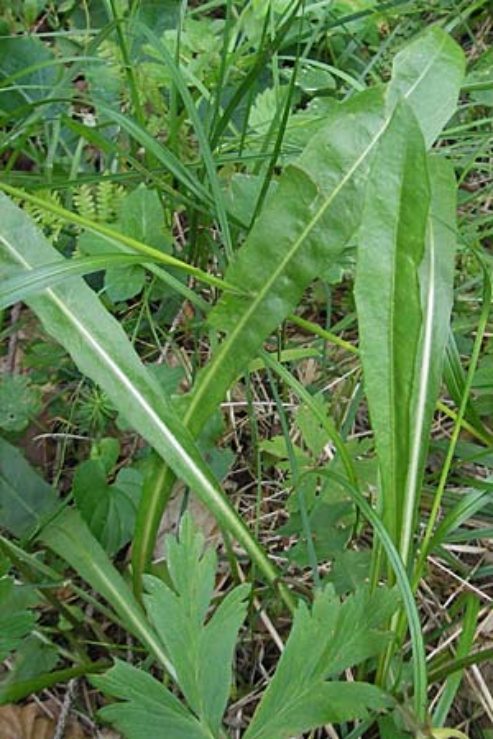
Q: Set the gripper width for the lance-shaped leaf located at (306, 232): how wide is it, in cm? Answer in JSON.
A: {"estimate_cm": 3.2}
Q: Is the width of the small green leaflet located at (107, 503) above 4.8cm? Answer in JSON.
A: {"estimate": false}
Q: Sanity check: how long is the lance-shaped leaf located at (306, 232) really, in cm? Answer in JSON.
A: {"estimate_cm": 22.7}
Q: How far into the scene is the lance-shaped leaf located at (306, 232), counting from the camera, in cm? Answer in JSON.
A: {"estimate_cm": 53.6}
